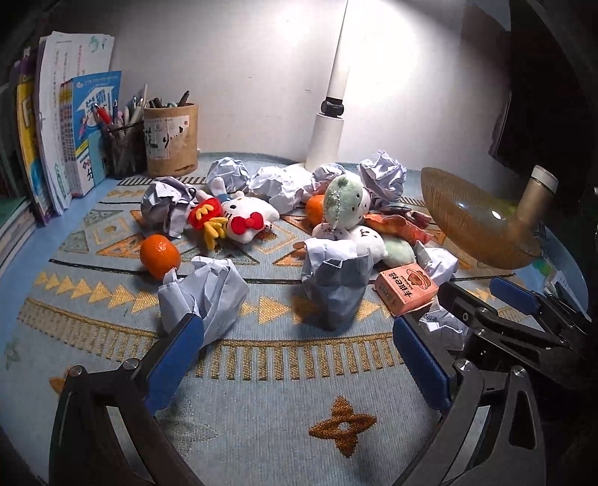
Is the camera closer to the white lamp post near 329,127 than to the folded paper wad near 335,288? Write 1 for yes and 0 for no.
0
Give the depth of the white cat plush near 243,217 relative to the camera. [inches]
Approx. 8.2 inches.
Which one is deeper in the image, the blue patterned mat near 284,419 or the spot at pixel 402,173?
The spot at pixel 402,173.
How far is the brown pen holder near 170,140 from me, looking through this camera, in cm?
Approx. 28.8 centimetres.
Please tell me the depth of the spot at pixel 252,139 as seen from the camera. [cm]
Approx. 39.3 centimetres.
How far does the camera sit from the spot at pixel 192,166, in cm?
Approx. 34.9 centimetres.
